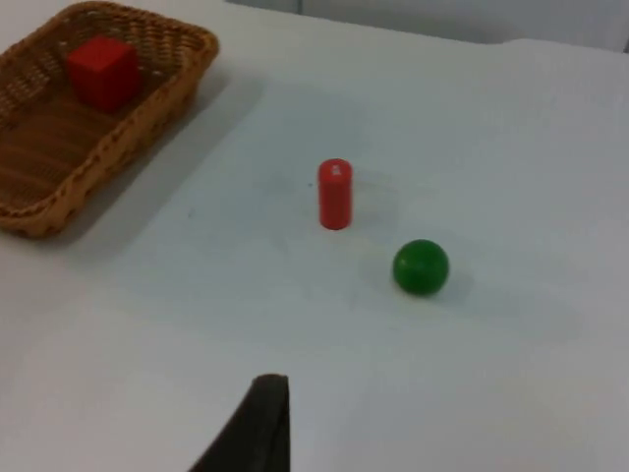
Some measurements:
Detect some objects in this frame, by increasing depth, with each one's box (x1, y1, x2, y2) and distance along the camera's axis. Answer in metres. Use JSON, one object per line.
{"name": "green ball", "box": [392, 240, 449, 296], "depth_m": 0.453}
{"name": "red cylinder", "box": [318, 159, 353, 230], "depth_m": 0.481}
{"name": "red cube", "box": [67, 35, 142, 112], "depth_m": 0.578}
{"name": "brown wicker basket", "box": [0, 1, 219, 237], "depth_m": 0.582}

